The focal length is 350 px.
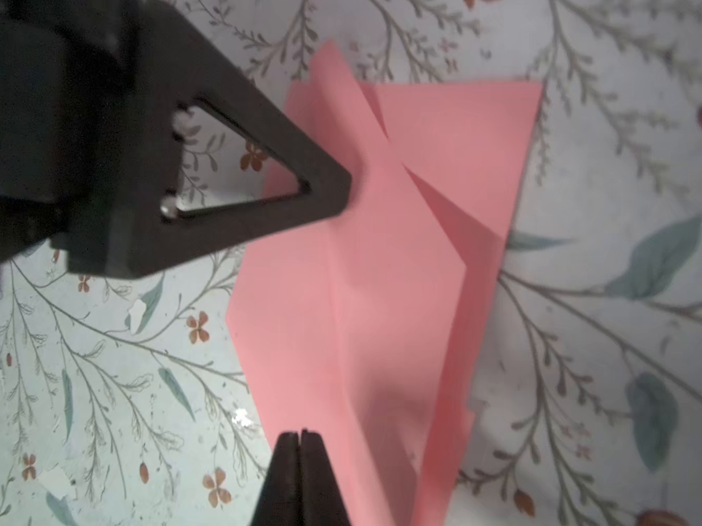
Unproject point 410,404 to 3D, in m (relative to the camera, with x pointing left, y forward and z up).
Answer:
(-0.019, 0.121, -0.044)

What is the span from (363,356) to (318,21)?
0.442 ft

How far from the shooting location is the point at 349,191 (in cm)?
12.9

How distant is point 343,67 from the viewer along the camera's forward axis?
14.4 centimetres

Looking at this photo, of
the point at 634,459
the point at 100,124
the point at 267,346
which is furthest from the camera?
the point at 267,346

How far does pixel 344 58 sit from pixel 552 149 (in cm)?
8.5

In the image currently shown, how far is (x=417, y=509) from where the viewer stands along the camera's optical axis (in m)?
0.117

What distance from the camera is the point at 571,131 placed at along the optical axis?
0.119m

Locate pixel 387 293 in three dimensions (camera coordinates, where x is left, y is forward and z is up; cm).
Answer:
(-1.2, 12.7, -1.0)

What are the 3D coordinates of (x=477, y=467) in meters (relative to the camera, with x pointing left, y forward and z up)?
(-0.038, 0.116, -0.059)

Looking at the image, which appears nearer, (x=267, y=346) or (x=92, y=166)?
(x=92, y=166)

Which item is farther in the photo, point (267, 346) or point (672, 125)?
point (267, 346)

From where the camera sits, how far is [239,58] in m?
0.162

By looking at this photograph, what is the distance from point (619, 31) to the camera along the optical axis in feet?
0.388

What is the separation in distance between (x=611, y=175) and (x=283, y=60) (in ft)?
0.427

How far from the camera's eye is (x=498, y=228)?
4.77 inches

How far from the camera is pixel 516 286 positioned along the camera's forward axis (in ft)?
0.389

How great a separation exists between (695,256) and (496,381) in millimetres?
60

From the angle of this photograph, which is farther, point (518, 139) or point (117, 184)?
point (518, 139)

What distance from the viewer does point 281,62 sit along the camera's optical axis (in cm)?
15.4

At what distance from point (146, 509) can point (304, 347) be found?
0.106 meters

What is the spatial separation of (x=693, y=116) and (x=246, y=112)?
0.125 meters

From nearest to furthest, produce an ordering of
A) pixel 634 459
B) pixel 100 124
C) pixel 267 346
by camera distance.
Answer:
pixel 100 124 → pixel 634 459 → pixel 267 346
